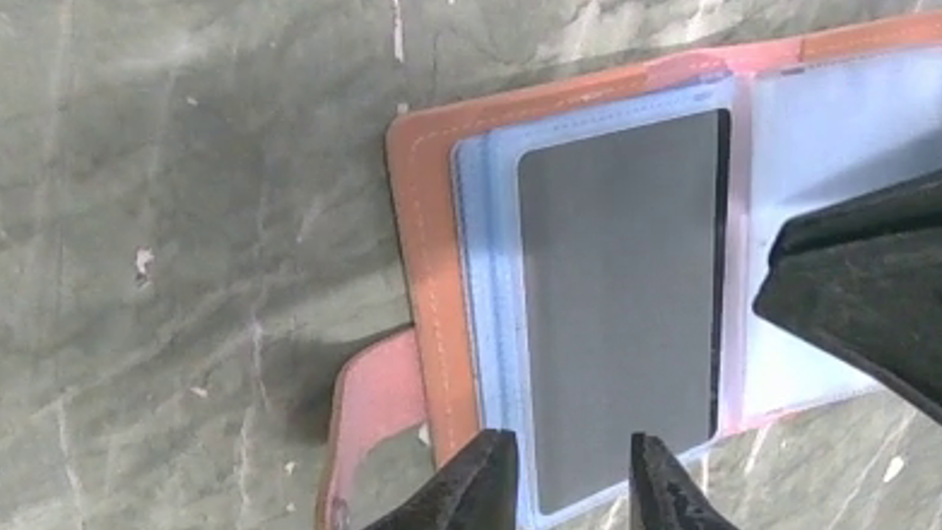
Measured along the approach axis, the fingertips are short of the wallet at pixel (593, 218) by 6.8 centimeters.
